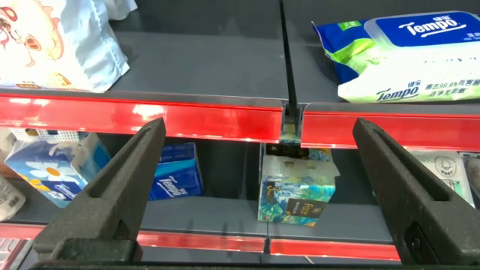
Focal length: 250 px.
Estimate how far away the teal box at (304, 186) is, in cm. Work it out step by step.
True size ≈ 13.3 cm
Edge pixels: (260, 184), (335, 188)
Size in the image = √((335 - 260)² + (188 - 184)²) = 75 px
Distance = focal length × true size / size in the image = 250 × 13.3 / 75 = 44.3 cm
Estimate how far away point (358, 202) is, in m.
0.618
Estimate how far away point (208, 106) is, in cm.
23.6
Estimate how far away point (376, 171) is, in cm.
10.7
